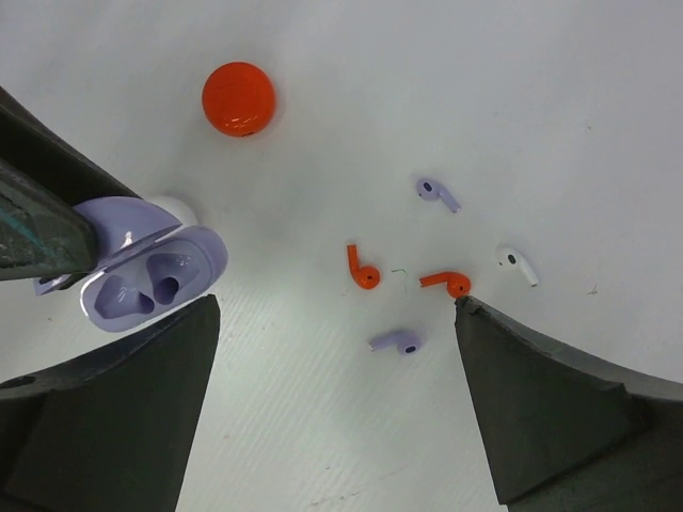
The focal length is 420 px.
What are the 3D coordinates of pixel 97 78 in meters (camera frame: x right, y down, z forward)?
(-0.175, -0.129, 0.297)

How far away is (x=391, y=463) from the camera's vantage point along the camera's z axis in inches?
10.52

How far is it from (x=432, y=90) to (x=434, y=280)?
128 millimetres

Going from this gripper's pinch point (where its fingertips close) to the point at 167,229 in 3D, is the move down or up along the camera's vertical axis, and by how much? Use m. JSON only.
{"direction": "up", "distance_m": 0.024}

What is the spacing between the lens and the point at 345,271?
0.908 feet

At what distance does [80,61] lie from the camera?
11.74 inches

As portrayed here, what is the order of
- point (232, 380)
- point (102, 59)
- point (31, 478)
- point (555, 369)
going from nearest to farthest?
point (31, 478)
point (555, 369)
point (232, 380)
point (102, 59)

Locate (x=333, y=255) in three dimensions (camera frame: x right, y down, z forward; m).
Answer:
(-0.005, -0.001, 0.278)

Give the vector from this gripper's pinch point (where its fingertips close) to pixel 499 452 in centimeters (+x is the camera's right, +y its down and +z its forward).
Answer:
(4.4, 3.5, -4.0)

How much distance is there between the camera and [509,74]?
0.28 metres

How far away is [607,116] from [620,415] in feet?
0.90

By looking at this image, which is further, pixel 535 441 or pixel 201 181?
pixel 201 181

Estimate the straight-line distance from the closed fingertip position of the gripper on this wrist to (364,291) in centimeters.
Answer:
12.7

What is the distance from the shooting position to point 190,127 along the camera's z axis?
11.41 inches

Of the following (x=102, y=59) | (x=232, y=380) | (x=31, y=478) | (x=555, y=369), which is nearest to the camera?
(x=31, y=478)

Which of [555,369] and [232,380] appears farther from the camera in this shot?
[232,380]

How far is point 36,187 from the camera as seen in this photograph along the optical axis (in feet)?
0.33

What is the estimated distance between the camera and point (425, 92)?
0.28 meters

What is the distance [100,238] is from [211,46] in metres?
0.24

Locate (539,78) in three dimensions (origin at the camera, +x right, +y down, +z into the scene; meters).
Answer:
(0.132, -0.120, 0.276)

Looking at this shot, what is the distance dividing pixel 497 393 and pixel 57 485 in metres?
0.10

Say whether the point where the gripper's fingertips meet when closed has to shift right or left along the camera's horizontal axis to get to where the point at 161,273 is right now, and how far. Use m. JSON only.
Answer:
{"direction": "left", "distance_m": 0.053}

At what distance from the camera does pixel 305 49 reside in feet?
0.94

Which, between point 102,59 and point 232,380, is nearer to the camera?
point 232,380

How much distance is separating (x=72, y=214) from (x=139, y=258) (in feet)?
0.08

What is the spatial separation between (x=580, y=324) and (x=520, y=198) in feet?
0.29

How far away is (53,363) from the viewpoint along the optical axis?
286 mm
